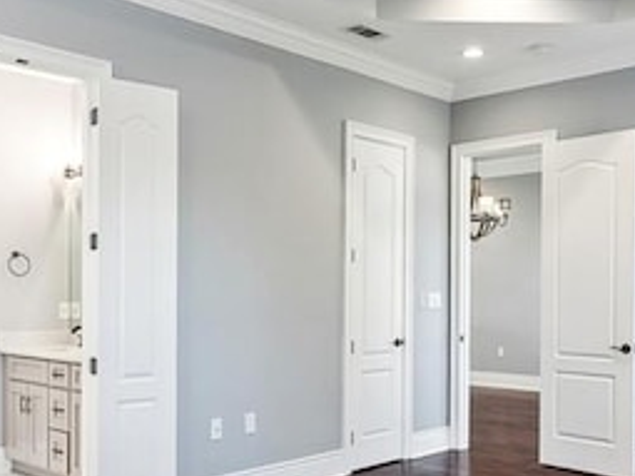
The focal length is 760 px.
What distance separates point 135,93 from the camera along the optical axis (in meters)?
4.28

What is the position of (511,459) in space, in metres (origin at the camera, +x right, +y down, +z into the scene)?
(1.56, 1.78, 5.91)

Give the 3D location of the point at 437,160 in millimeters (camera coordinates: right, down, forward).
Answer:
(1016, -630, 6464)

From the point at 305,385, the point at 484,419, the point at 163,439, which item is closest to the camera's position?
the point at 163,439

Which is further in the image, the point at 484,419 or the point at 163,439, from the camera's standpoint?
the point at 484,419

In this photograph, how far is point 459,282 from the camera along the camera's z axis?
6.48 metres

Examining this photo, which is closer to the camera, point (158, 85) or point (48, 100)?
point (158, 85)

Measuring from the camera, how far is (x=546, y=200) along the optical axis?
580 centimetres

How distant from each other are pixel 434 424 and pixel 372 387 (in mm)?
890

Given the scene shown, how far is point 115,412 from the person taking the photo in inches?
159

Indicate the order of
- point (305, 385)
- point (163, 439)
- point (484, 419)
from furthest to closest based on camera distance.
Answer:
point (484, 419) > point (305, 385) > point (163, 439)

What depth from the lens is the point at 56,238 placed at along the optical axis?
6.04 meters

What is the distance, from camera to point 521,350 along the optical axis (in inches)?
416

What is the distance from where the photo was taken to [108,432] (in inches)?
158

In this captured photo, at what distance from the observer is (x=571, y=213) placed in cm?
565

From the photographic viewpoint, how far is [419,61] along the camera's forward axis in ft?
19.2

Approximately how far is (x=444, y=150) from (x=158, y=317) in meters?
3.25

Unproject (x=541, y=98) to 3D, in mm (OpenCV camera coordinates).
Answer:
(1755, -1067, 6000)

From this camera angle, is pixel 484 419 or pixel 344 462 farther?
pixel 484 419

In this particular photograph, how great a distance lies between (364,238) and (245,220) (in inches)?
46.1

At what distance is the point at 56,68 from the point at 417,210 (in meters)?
3.09

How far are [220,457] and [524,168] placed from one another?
701cm

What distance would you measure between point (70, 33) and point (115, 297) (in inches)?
54.5
